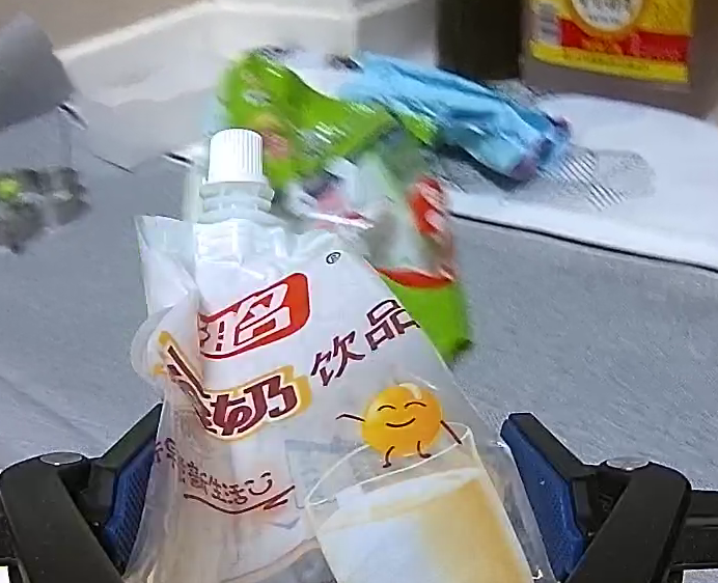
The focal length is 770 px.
Operator: Looking at this photo, what's the depth of the white drink pouch at (323,411)?
Robot: ~5 in
